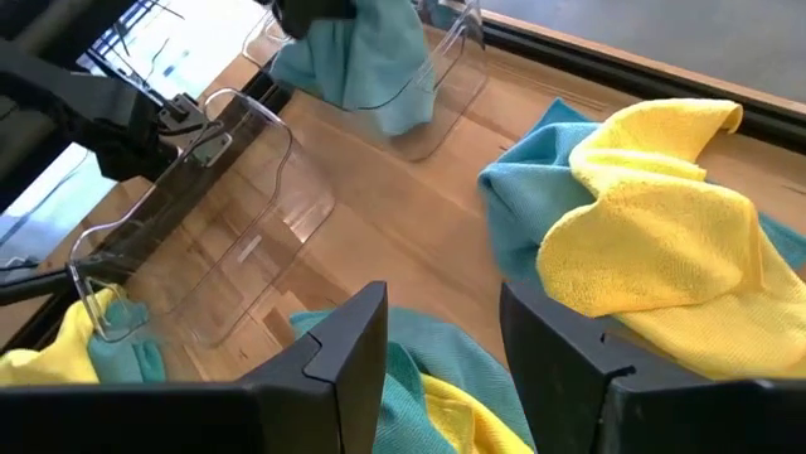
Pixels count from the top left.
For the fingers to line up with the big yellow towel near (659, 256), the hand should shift 157 mm to the right.
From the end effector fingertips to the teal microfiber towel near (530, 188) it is 237 mm.
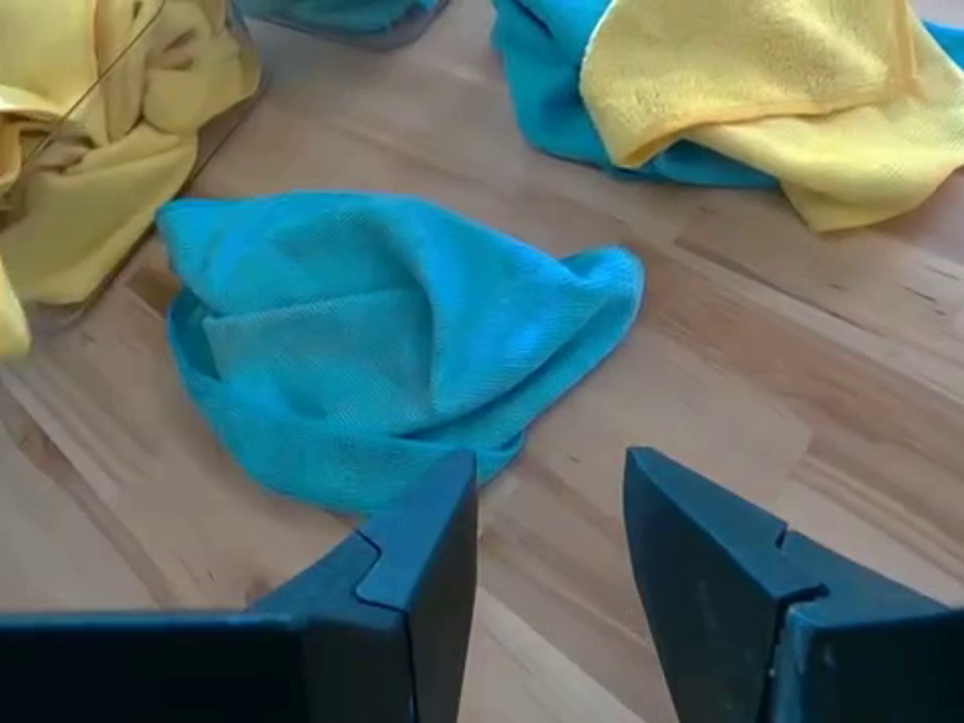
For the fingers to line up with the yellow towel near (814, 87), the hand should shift 128 mm to the right.
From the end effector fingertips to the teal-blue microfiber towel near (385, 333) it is 209 mm.
